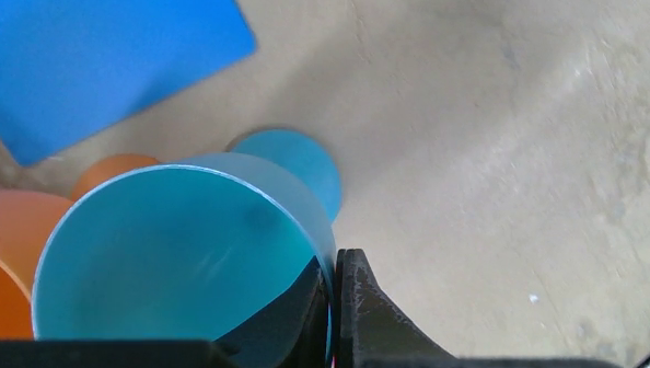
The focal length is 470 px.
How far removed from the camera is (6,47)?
28.1 cm

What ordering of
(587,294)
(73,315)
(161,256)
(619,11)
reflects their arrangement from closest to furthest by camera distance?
1. (73,315)
2. (161,256)
3. (619,11)
4. (587,294)

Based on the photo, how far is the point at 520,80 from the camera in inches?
11.24

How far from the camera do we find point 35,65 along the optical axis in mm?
283

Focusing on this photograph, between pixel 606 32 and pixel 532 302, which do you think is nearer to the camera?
pixel 606 32

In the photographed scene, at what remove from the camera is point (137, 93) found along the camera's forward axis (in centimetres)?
28.7

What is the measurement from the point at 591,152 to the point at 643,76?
5.9 cm

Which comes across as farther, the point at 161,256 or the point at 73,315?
the point at 161,256

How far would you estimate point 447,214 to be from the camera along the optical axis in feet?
0.991

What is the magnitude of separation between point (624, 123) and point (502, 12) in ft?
0.358

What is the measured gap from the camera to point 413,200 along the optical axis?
11.83 inches

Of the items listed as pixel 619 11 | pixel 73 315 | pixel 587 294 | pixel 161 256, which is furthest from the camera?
pixel 587 294

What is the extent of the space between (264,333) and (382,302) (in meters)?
0.028

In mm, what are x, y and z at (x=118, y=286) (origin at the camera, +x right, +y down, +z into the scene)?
(-64, 32, 152)

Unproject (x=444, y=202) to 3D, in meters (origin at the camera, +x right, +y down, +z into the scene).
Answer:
(0.078, 0.012, 0.301)

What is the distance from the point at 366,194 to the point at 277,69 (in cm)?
9.4

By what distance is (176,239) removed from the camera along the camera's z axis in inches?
6.55

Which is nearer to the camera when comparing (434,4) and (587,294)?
(434,4)

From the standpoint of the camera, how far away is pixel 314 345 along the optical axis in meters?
0.089

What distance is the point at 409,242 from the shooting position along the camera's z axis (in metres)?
0.306

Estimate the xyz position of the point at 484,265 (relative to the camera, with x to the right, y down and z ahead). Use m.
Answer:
(0.107, 0.055, 0.308)

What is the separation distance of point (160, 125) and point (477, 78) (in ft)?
0.646

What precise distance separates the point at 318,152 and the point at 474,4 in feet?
0.429
